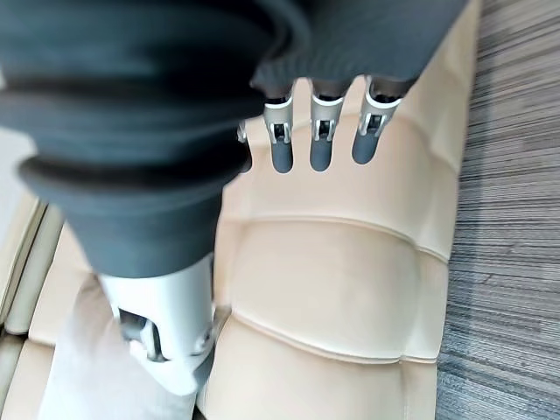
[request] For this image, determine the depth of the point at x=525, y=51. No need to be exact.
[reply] Depth: 59 cm.
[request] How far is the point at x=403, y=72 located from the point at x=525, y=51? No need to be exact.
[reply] Roughly 80 cm.
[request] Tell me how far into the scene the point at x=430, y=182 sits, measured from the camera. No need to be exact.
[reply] I'd say 46 cm.
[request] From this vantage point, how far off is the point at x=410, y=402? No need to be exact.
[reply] 41 cm, roughly.
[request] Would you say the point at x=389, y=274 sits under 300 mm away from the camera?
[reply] Nope.
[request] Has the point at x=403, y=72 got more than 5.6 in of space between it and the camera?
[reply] Nope.
